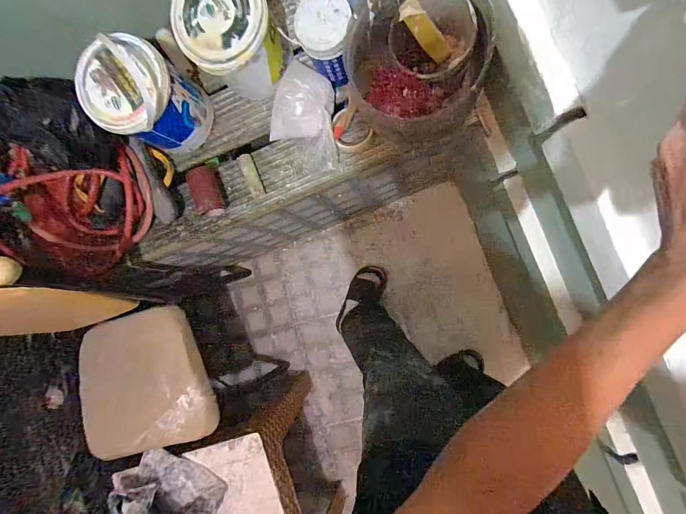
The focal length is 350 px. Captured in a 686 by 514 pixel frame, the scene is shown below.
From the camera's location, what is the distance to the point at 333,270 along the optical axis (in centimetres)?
132.6

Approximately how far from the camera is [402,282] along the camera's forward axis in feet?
4.155

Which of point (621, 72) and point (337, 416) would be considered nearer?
point (621, 72)

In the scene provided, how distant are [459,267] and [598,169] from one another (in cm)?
81.1

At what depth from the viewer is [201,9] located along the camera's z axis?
2.008 ft

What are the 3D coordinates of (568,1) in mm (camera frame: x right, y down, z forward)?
(291, -330, 456)

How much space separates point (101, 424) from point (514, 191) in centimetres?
117.4

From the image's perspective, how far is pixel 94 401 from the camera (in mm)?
926

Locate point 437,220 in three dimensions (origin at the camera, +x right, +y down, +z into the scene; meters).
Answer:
(0.333, -0.130, 1.248)

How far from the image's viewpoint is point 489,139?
738 millimetres

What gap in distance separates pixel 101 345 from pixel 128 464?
1.059 ft

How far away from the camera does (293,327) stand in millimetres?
1349

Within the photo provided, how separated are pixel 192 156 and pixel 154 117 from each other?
18.1 centimetres

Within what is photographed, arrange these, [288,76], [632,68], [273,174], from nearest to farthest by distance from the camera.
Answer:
[632,68], [288,76], [273,174]

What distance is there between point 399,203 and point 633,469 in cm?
91.3

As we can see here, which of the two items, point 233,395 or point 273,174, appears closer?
point 273,174

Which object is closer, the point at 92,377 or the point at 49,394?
the point at 49,394

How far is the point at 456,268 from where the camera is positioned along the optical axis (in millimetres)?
1244

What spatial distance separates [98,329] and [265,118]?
70.6 centimetres

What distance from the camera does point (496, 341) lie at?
1.194 meters

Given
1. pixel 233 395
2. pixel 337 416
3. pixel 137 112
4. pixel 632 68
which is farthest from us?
pixel 337 416

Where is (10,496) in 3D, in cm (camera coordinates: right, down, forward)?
(-67.7, 48.8, 71.8)

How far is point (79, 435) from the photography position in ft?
2.912
